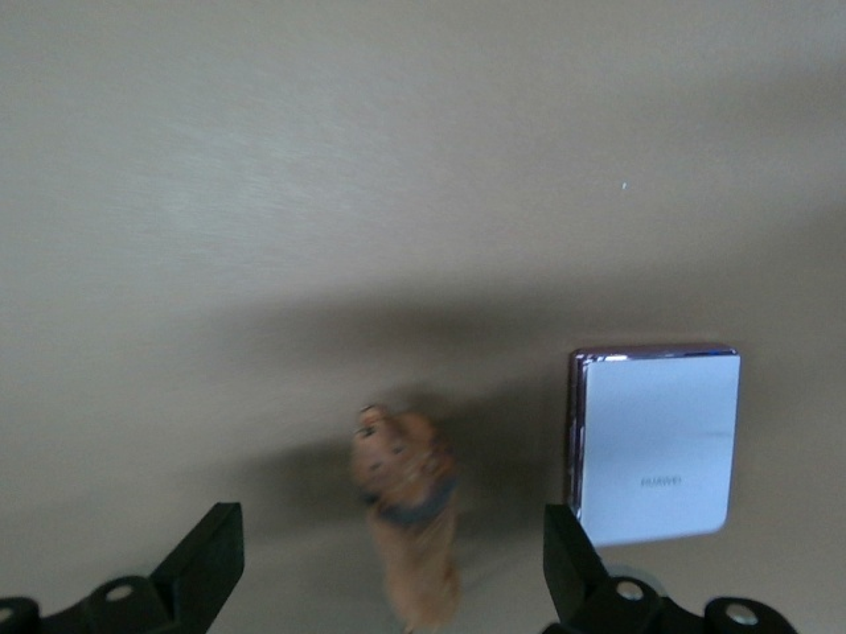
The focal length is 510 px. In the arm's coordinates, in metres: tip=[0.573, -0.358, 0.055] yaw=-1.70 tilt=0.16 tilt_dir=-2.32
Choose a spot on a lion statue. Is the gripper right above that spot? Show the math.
Lion statue: at (407, 522)
Spot straight below the gripper: (392, 492)
Gap right in the image ~ 0.006 m
Gap up in the image ~ -0.012 m
Image right, in the arm's axes = (cos(yaw), sin(yaw)) = (cos(-1.70), sin(-1.70)) = (-0.129, -0.992)
Image up, in the arm's axes = (-sin(yaw), cos(yaw)) = (0.992, -0.129)
Move = gap right * image right + gap up * image up = 0.006 * (-0.129, -0.992) + (-0.012) * (0.992, -0.129) = (-0.013, -0.004) m
Goal = tip + move = (0.573, -0.358) + (-0.013, -0.004) = (0.560, -0.362) m
Distance to move = sqrt((-0.013)**2 + (-0.004)**2) = 0.014 m
Lined up (within 0.02 m)? 0.014 < 0.02, so yes
